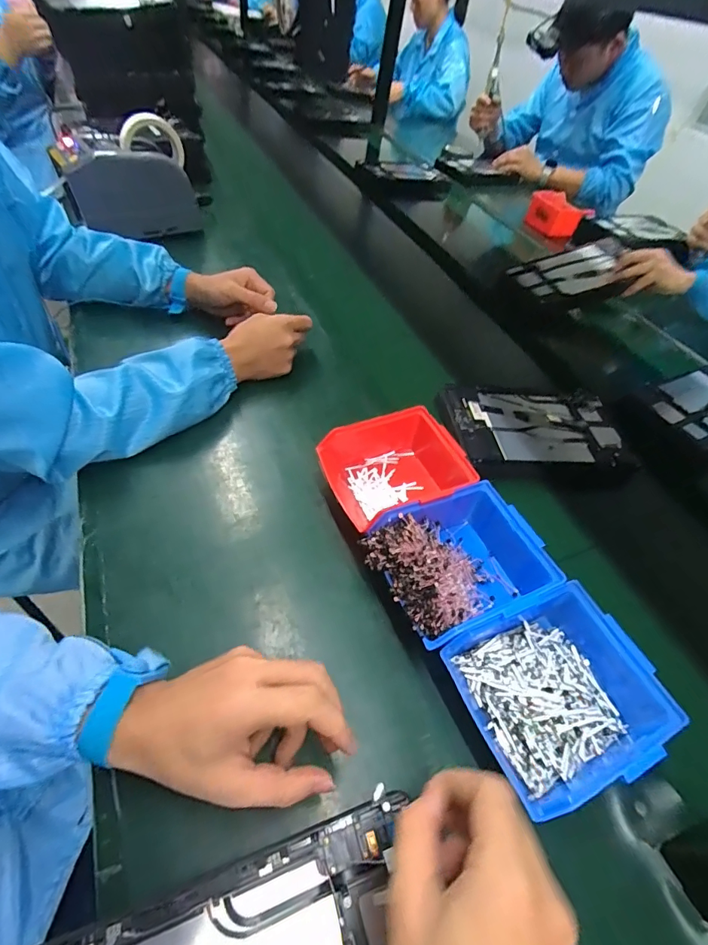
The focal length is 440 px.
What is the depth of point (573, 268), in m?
0.84
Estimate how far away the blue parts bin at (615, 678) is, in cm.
34.8
